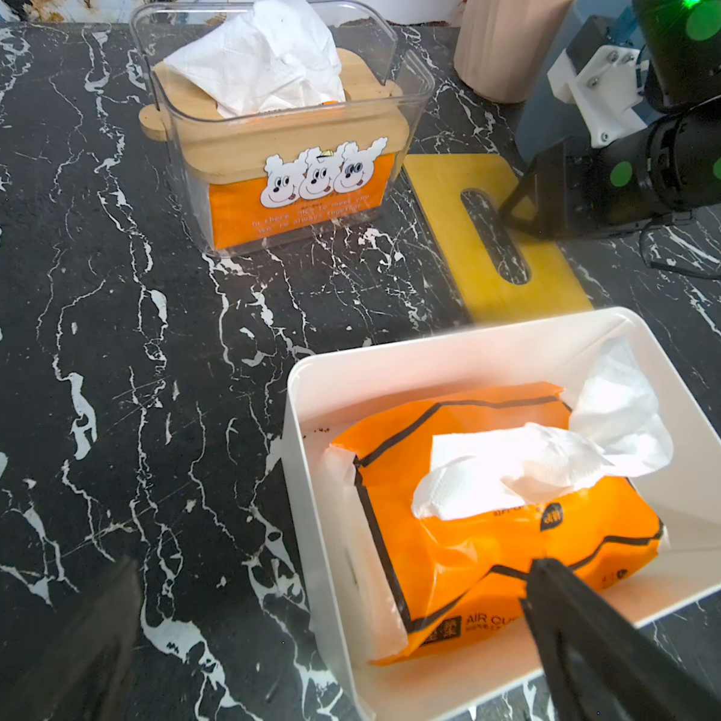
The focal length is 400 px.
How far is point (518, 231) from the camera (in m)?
0.39
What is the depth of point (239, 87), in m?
0.26
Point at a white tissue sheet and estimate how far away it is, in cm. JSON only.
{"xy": [265, 63], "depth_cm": 25.0}
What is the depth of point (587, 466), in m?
0.16
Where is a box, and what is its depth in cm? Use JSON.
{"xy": [277, 173], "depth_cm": 26.2}
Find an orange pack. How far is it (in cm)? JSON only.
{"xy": [457, 566], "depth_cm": 15.0}
